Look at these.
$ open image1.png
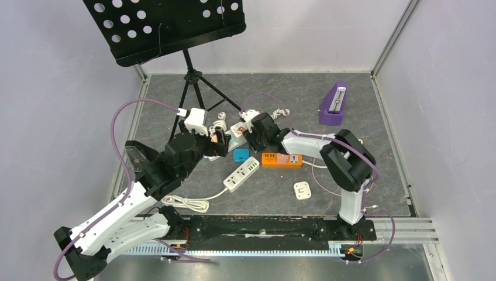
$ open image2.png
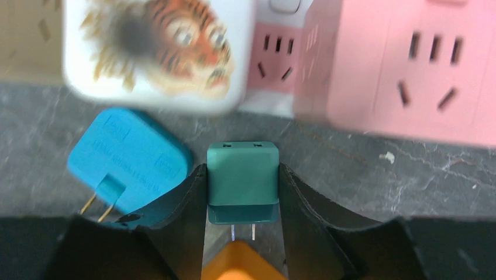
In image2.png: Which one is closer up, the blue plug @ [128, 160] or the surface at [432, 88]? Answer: surface at [432, 88]
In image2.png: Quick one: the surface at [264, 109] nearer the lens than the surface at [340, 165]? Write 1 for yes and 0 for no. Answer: 1
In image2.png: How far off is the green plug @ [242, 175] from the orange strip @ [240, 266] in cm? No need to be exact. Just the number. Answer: 6
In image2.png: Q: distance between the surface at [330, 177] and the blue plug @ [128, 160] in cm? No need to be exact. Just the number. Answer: 13
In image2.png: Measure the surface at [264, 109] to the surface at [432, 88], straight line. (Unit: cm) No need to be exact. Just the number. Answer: 8
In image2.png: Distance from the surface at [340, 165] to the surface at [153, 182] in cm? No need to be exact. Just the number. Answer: 12
